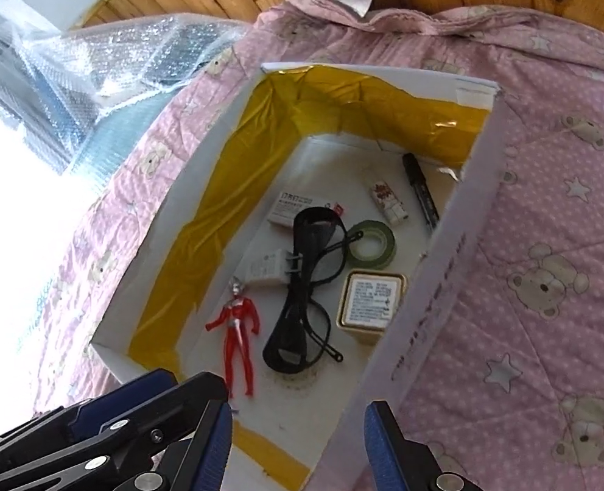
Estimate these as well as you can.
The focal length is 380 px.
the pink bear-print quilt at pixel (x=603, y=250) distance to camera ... 0.243 meters
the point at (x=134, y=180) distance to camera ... 0.533 meters
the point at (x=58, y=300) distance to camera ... 0.554 meters
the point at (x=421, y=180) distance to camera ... 0.333 meters
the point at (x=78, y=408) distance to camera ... 0.141 meters
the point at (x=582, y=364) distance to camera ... 0.215 meters
